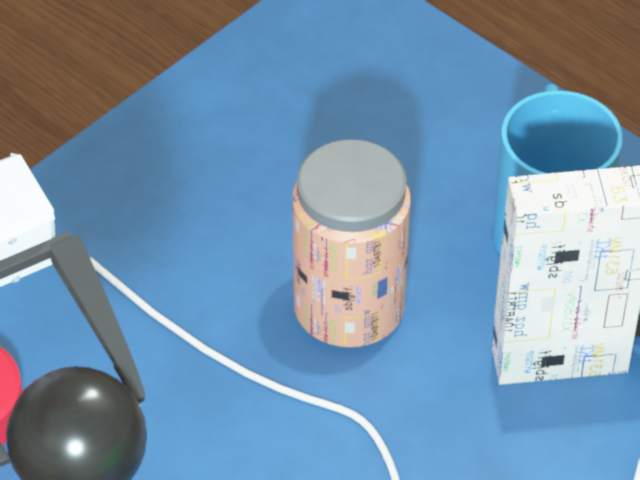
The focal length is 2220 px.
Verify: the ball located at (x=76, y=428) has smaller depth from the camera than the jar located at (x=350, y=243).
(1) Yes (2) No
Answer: (1) Yes
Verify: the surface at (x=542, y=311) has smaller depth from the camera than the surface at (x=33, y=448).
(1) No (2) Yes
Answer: (1) No
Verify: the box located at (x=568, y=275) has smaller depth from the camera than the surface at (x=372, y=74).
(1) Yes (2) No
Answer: (1) Yes
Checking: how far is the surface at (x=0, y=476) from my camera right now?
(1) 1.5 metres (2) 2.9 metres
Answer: (1) 1.5 metres
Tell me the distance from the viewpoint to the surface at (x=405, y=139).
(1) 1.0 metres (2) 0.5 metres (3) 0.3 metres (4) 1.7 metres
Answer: (4) 1.7 metres
